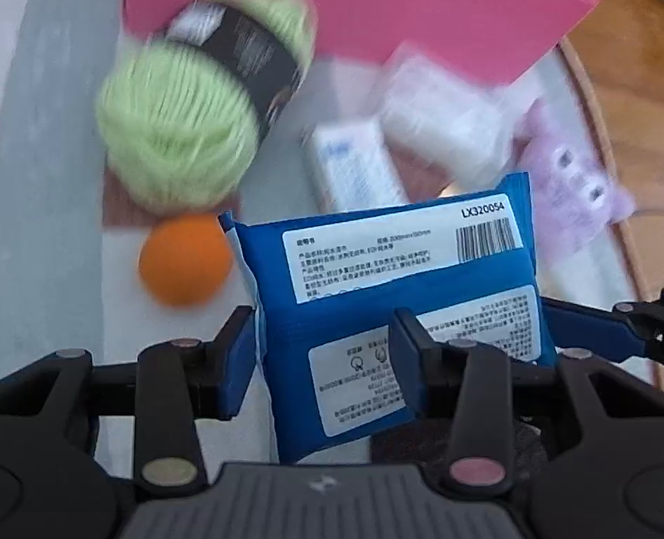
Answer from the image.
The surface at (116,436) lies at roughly 220mm from the camera.
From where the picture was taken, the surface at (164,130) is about 196mm away.
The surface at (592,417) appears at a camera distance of 73mm.
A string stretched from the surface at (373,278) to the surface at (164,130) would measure 105mm.
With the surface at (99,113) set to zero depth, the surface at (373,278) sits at -41mm.
